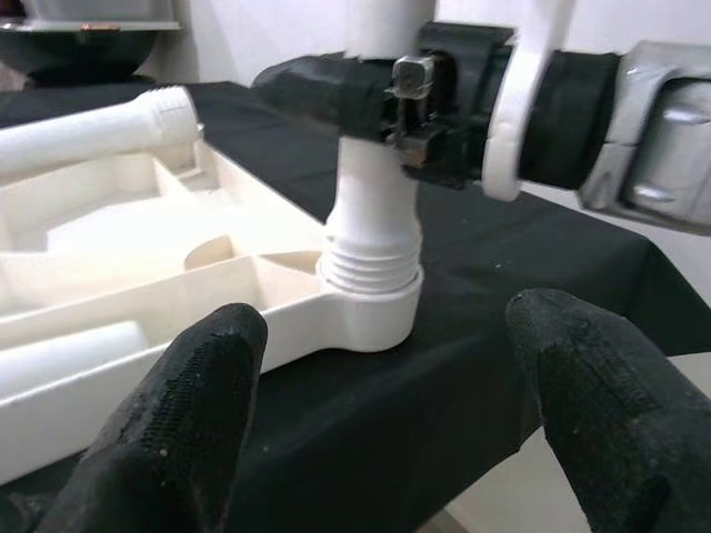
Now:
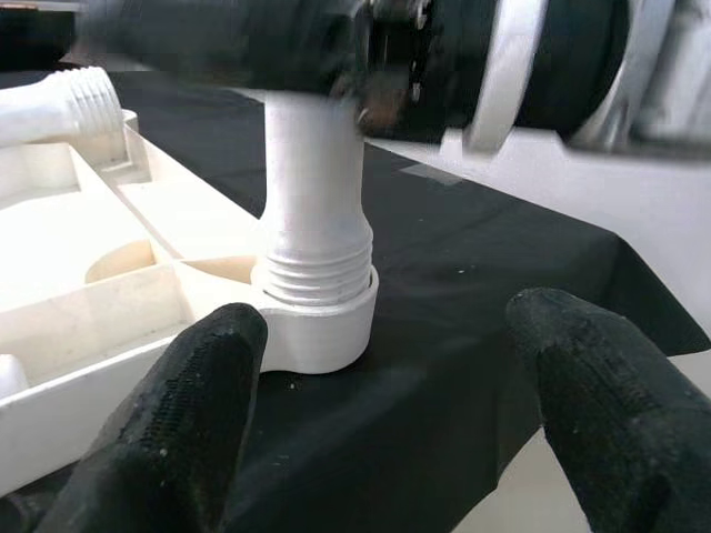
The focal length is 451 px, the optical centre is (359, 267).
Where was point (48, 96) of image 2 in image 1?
[138, 113]
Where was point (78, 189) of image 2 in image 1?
[159, 194]
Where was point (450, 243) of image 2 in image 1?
[487, 244]
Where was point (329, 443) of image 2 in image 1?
[378, 407]
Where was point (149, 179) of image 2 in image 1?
[218, 185]
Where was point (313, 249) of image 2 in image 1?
[370, 247]
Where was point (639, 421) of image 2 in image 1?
on the gripper
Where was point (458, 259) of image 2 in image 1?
[494, 258]
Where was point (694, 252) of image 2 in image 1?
out of view
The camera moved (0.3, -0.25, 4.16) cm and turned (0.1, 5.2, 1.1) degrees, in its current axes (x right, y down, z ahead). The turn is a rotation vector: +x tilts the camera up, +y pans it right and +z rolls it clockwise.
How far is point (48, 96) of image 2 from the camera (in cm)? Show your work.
In image 1: (138, 113)
Lens distortion: small
With the camera's turn undone = (138, 113) rotated by (-0.1, -5.2, -1.1) degrees = (82, 111)
Disparity in x = 82 - 48 = 34 px
Pixels from centre = 82 - 359 = -277 px
Depth = (focal length * move right - pixels from centre * move ahead) / disparity = (451 * 0.3 - (-277) * 4.16) / 34 = (135.3 - (-1152.32)) / 34 = 1287.62 / 34 = 37.9 cm
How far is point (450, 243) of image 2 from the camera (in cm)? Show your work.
In image 1: (487, 244)
Lens distortion: small
With the camera's turn undone = (487, 244) rotated by (-0.1, -5.2, -1.1) degrees = (443, 243)
Disparity in x = 443 - 450 = -7 px, too small to triangulate
Depth ~ 35.1 cm
